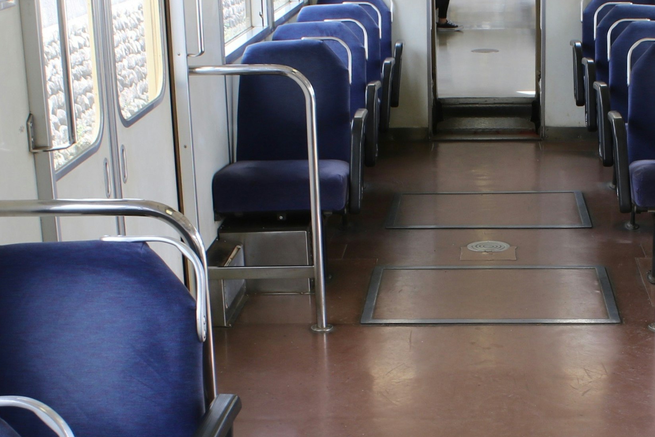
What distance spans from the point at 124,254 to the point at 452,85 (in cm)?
862

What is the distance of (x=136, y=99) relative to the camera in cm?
474

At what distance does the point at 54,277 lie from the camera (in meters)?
2.66

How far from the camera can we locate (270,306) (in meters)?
5.49

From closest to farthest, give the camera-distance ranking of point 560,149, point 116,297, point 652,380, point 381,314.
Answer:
point 116,297, point 652,380, point 381,314, point 560,149

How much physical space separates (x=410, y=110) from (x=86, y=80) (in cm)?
531

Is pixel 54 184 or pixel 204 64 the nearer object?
pixel 54 184

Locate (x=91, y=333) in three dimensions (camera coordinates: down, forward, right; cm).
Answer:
(25, 263, -51)

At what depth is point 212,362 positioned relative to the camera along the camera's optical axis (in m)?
2.83

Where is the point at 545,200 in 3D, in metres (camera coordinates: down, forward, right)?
(-0.11, 7.11, 1.33)

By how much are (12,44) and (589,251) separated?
3.55 m

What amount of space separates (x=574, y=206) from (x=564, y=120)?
6.95ft

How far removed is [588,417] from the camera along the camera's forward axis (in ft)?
13.4

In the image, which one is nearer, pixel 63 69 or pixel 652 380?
pixel 63 69

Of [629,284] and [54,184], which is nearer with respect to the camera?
[54,184]

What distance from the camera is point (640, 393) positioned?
428cm

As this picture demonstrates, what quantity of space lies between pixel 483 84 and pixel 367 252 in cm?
508

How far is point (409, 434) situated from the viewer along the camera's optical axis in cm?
403

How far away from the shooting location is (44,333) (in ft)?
8.72

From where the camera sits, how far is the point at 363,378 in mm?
4557

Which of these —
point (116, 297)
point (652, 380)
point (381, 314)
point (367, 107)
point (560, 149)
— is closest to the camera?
point (116, 297)

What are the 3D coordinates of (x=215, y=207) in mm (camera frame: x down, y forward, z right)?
(-45, 5340, -490)

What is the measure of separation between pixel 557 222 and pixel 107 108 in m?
3.18
